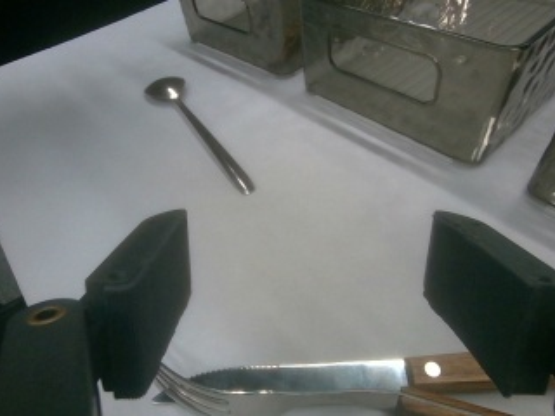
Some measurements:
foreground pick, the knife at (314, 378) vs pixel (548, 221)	the knife at (314, 378)
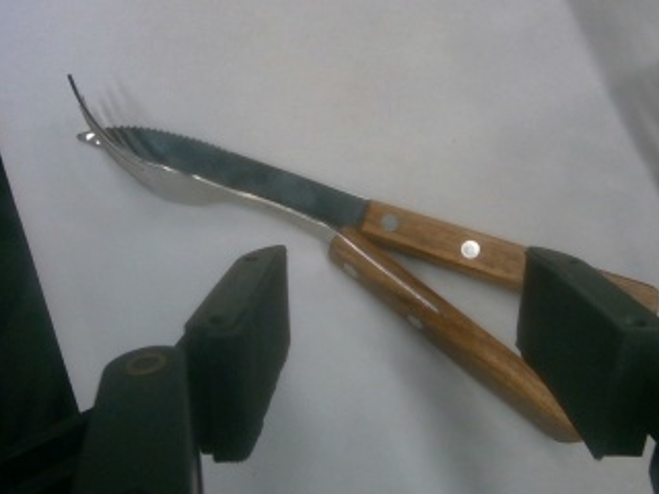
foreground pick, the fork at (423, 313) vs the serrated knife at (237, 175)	the fork
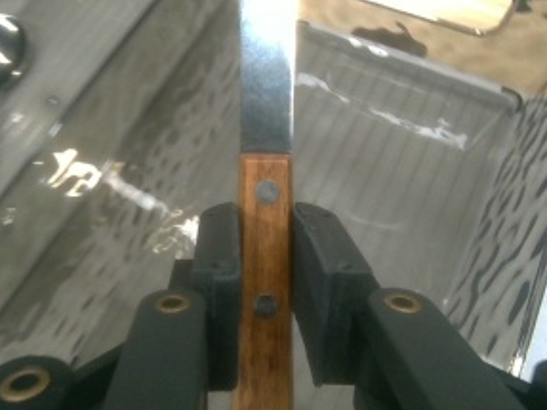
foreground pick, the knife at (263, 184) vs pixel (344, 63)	the knife at (263, 184)
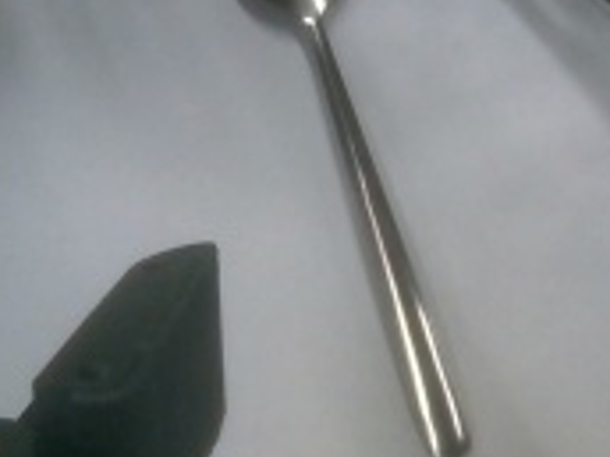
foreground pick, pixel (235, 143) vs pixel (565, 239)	pixel (565, 239)
